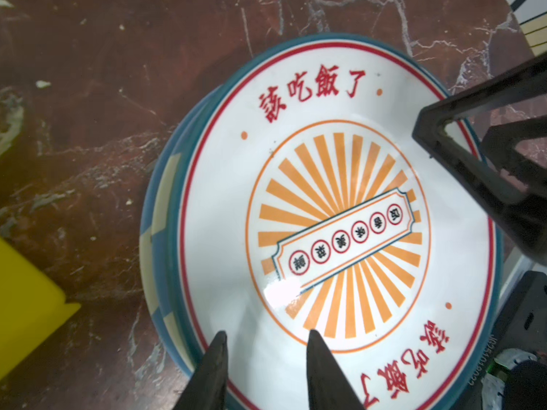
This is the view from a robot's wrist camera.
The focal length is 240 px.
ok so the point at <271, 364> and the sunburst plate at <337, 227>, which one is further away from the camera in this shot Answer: The sunburst plate at <337, 227>.
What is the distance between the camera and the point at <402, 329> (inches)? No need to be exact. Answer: ~6 inches.
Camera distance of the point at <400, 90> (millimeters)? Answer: ~148 millimeters.
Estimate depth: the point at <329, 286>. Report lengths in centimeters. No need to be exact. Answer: ~14 centimeters.
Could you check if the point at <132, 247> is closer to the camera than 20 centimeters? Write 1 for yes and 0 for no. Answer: 1
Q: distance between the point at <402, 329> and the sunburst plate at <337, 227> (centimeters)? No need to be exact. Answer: ~7 centimeters.
